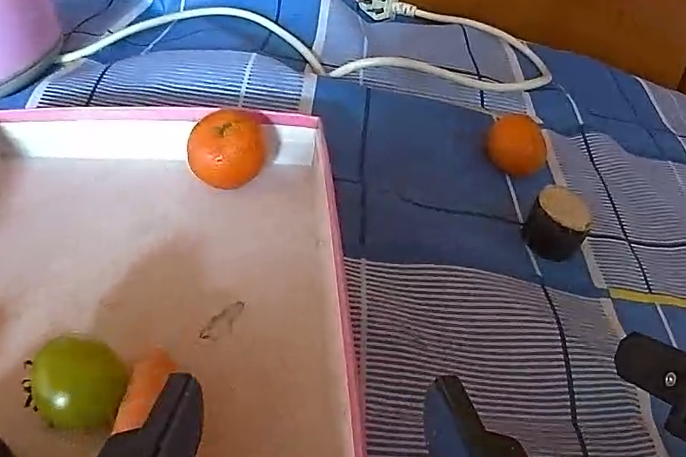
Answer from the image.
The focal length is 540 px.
the green tomato at x=79, y=380 is the destination; in depth from the camera, the mandarin goes closer
Along the image's vertical axis, the green tomato at x=79, y=380 is displaced from the mandarin in this direction: down.
In image terms, the vertical direction the pink-rimmed tray at x=340, y=339 must move to reach the mandarin is up.
Taking the pink-rimmed tray at x=340, y=339 as reference, the green tomato at x=79, y=380 appears on the left side in the photo.
Relative to the mandarin, the green tomato at x=79, y=380 is on the left in the image.
